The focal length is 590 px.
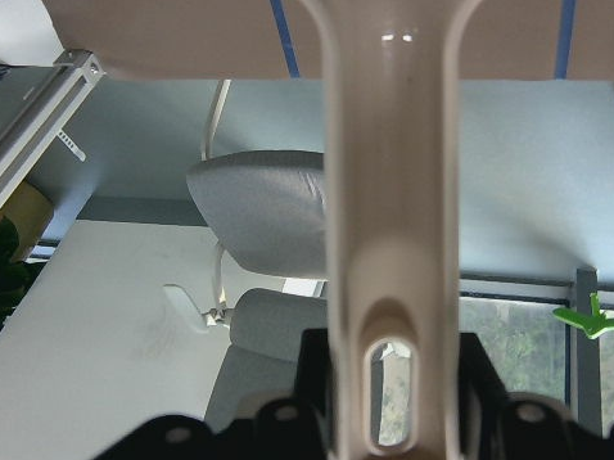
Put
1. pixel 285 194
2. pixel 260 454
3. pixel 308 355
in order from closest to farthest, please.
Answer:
pixel 260 454
pixel 308 355
pixel 285 194

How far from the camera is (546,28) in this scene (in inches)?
17.66

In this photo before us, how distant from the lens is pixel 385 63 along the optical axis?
0.135m

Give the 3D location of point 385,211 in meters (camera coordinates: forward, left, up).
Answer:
(0.138, -0.018, 0.004)

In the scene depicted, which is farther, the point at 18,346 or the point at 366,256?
the point at 18,346

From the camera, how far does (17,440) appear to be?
1.528 metres

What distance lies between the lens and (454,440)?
13.5 centimetres

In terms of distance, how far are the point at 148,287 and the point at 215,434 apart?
165.3 cm

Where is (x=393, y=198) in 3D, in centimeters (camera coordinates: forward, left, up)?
(13.7, -2.0, 0.7)

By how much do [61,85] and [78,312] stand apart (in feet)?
4.253

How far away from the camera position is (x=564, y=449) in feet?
0.306

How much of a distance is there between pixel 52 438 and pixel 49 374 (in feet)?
0.596

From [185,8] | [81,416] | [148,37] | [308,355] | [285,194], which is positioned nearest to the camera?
[308,355]

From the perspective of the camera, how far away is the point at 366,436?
140mm

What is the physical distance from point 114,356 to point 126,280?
231 mm

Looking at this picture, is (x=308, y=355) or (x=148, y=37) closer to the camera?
(x=308, y=355)

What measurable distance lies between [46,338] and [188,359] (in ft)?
1.469

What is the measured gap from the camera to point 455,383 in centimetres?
13.5

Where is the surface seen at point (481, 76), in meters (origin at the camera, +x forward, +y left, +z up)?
(0.498, -0.149, 0.131)

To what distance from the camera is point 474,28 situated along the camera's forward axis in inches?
18.44

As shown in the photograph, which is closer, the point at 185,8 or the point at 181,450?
the point at 181,450

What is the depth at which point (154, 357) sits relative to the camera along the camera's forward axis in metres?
1.561

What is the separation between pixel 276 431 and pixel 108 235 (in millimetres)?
1835
